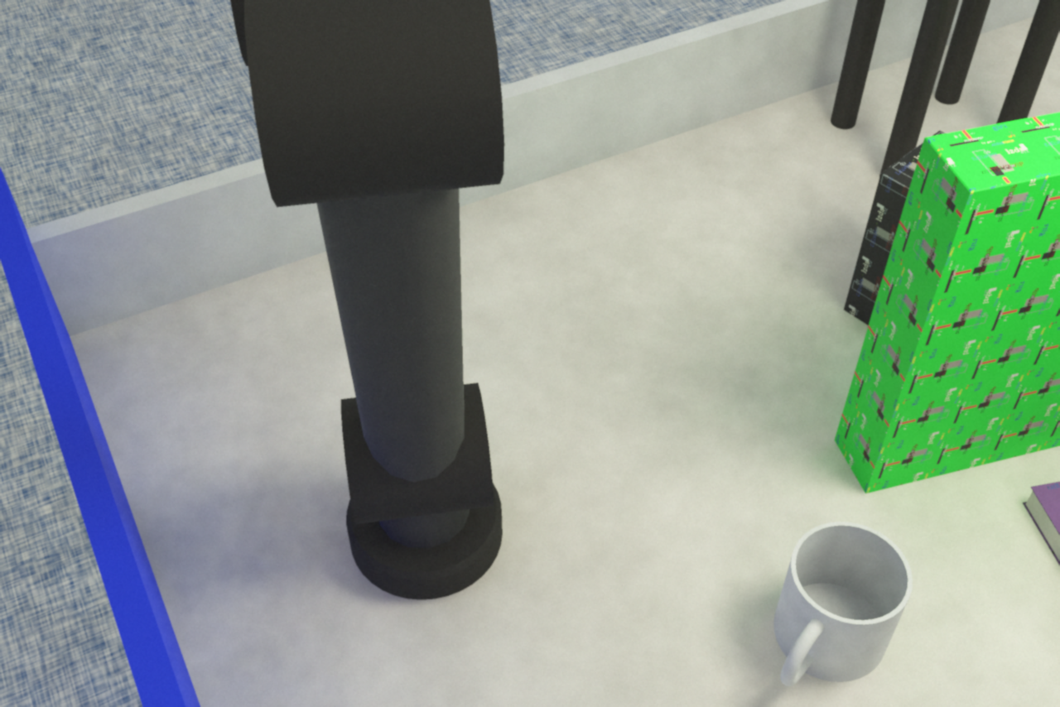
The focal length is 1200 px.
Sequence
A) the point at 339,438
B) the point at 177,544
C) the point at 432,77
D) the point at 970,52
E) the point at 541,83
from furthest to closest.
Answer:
the point at 970,52 > the point at 541,83 > the point at 339,438 > the point at 177,544 > the point at 432,77

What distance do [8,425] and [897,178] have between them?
1414 millimetres

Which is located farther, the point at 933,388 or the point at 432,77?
the point at 933,388

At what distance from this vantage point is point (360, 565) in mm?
888

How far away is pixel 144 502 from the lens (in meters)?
0.946

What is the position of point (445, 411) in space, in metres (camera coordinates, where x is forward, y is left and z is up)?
(0.732, 0.052, -0.035)

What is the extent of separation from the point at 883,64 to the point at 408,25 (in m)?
1.006

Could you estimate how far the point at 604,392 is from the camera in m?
1.024

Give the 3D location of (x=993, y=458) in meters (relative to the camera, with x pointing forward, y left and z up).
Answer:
(0.966, -0.375, -0.085)

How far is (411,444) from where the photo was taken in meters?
0.751

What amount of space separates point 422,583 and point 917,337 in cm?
38.9

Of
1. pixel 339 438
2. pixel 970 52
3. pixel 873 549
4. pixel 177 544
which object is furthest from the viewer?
pixel 970 52

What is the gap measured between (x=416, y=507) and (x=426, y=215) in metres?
0.326

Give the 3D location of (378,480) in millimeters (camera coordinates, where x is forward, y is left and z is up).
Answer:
(802, 101, -85)

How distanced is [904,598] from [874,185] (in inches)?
21.31

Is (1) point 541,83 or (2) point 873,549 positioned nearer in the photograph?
(2) point 873,549

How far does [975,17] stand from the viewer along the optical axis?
4.018ft

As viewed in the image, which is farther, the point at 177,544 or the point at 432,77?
the point at 177,544

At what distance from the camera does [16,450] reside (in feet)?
5.889

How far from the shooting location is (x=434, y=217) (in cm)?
55.1

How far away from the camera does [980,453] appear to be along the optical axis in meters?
0.955

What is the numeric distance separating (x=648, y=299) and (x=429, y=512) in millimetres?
360

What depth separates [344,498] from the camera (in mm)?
949
